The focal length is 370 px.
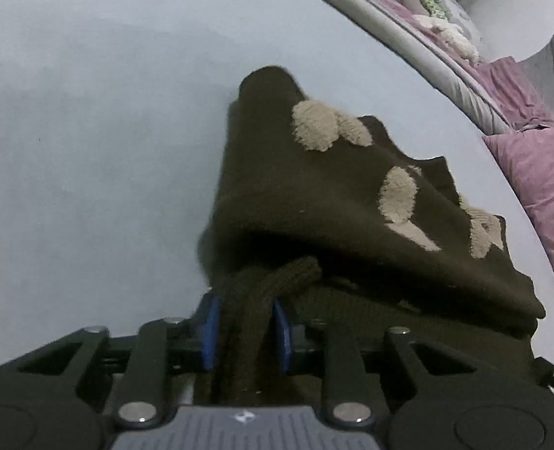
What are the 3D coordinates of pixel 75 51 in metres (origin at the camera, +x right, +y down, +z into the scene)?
(-0.139, -0.123, 0.205)

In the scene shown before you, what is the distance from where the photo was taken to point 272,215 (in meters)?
0.166

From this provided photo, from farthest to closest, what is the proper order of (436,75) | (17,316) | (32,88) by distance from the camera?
(436,75) > (32,88) > (17,316)

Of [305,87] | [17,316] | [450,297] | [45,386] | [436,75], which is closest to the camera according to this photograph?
[45,386]

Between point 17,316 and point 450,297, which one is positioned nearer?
point 17,316

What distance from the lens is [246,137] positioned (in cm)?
20.9

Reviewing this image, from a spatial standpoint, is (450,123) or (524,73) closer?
(450,123)

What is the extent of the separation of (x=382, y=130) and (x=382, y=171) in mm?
111

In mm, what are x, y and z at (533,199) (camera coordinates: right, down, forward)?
(639, -59, 736)

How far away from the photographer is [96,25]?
0.235m

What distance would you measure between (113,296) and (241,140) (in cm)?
11.7

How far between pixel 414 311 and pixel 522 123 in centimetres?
120.4

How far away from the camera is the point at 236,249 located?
0.173m

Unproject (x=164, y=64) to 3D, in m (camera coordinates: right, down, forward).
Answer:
(-0.085, -0.125, 0.253)

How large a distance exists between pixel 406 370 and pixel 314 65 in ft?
1.421

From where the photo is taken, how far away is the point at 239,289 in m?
0.156

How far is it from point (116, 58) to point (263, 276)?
0.192 m

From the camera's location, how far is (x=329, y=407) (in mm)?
63

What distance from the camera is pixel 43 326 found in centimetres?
11.3

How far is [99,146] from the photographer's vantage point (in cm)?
17.5

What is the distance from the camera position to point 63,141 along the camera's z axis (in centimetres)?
16.3

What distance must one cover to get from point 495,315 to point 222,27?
393 mm

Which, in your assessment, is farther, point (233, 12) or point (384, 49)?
point (384, 49)
